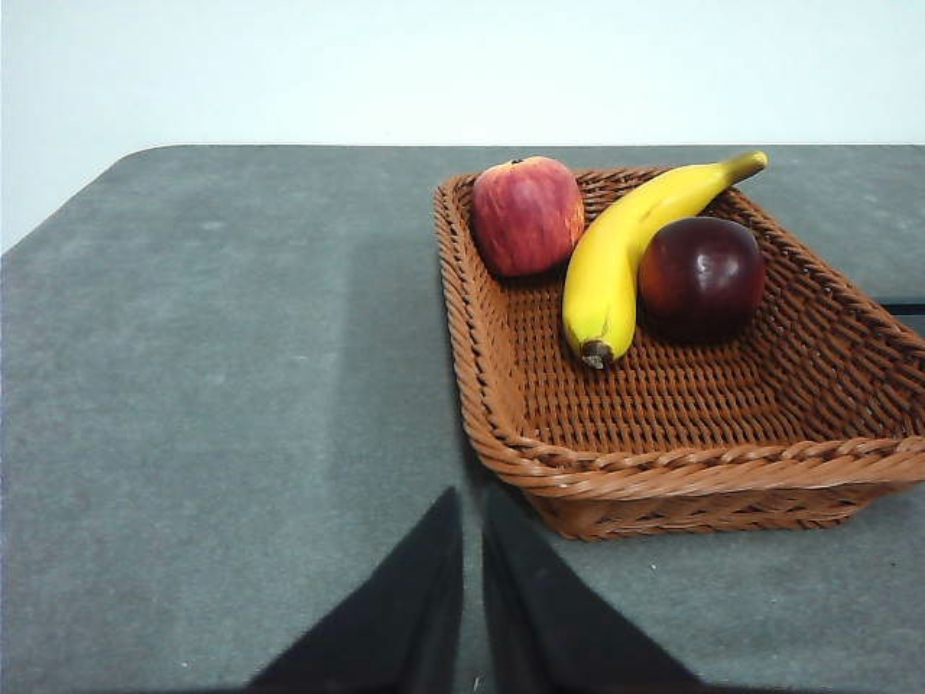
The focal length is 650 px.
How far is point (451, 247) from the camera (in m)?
0.351
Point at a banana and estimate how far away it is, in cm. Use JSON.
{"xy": [599, 300], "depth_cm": 33.6}
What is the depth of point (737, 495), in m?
0.220
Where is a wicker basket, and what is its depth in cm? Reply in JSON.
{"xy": [785, 425], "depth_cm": 31.0}
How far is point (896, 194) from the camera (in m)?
0.609
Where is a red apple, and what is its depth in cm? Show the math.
Location: (528, 208)
Edge pixels: (517, 159), (538, 273)
Size in pixels = √((538 - 517)² + (273 - 159)²) = 116 px
True size ≈ 6.9 cm
Depth = focal length · true size / size in pixels = 650 · 6.9 / 116 = 38.7 cm
